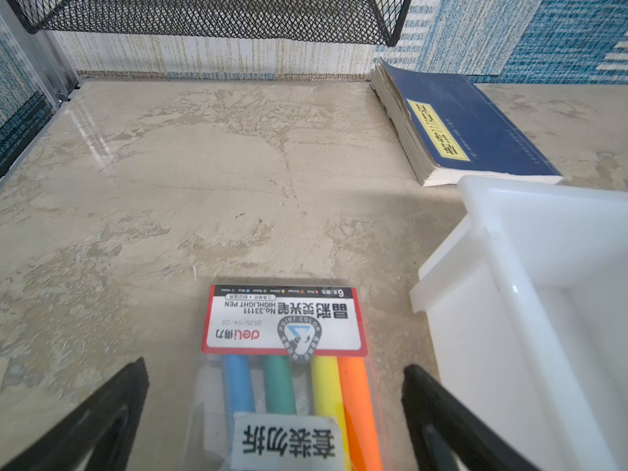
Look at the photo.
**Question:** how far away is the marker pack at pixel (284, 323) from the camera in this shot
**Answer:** Roughly 154 millimetres

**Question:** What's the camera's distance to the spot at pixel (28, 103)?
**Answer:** Roughly 291 millimetres

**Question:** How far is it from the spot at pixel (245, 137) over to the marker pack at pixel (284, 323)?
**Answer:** Roughly 196 millimetres

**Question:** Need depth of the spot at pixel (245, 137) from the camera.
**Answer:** Roughly 273 millimetres

